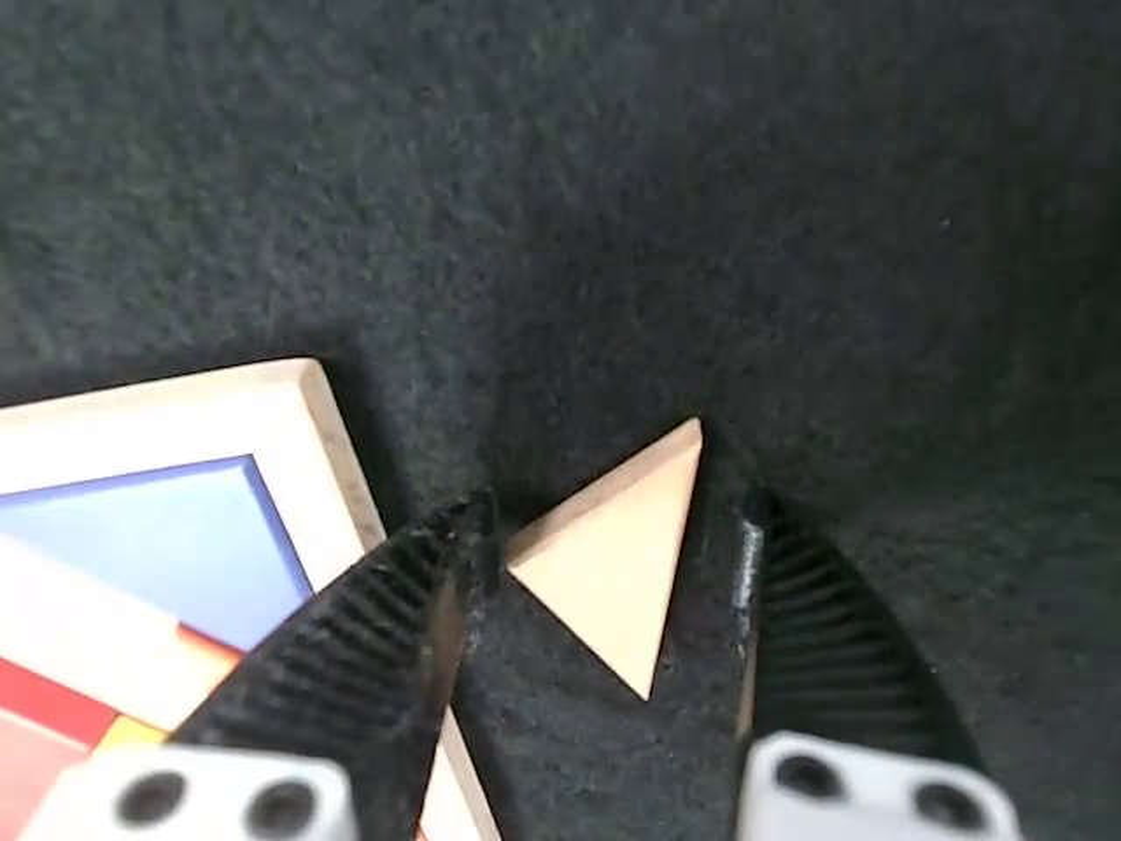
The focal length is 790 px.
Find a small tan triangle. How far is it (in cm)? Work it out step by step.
Location: (617, 558)
Edge pixels: (524, 528), (677, 560)
Span in pixels = sqrt((677 - 524)^2 + (560 - 528)^2) = 156 px
Actual span ≈ 2.4 cm
Distance from the camera = focal length * actual span / span in pixels = 790 * 2.4 / 156 = 12.2 cm
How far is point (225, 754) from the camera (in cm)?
7.8
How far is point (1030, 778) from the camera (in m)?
0.150
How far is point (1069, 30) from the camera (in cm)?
8.8
